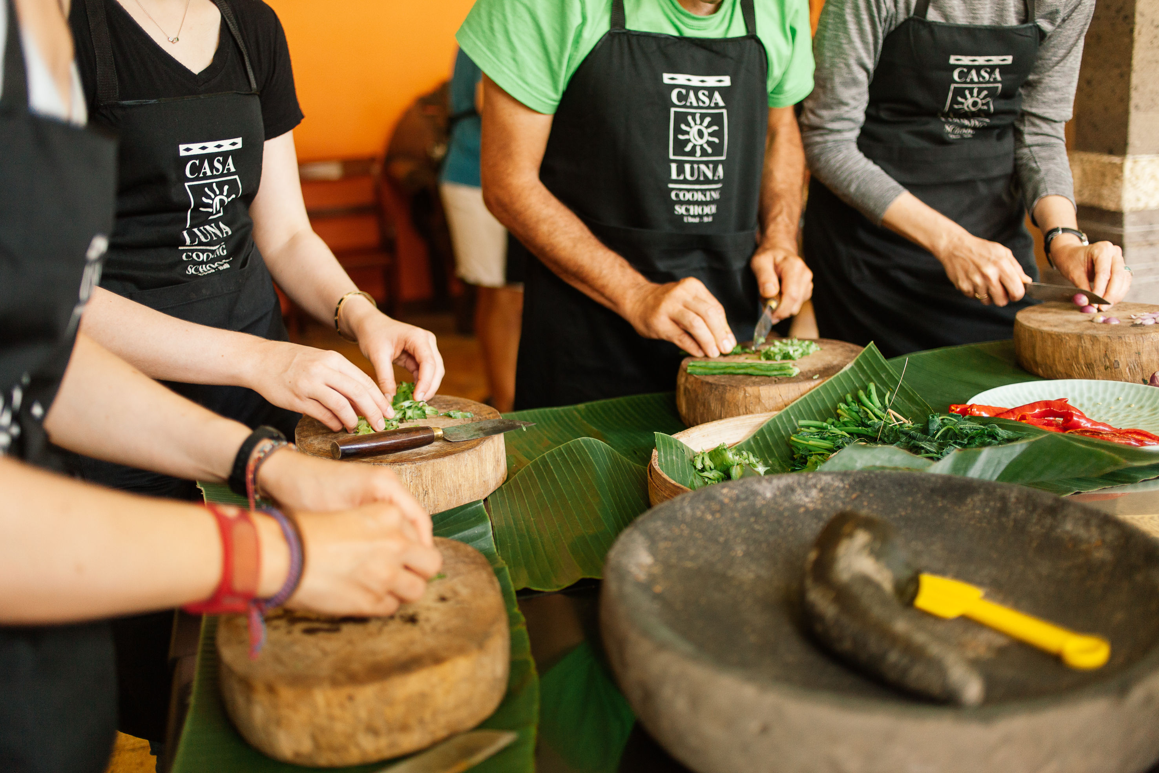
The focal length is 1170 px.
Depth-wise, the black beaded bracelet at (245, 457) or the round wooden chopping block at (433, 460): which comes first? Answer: The black beaded bracelet.
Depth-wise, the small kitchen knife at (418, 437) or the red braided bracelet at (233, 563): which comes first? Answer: The red braided bracelet.
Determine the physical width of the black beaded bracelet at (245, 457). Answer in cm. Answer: 1.0 centimeters.
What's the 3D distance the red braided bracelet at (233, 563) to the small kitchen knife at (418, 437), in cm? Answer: 45.5 centimeters.
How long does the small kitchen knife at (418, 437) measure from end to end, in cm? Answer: 21.2 centimeters.
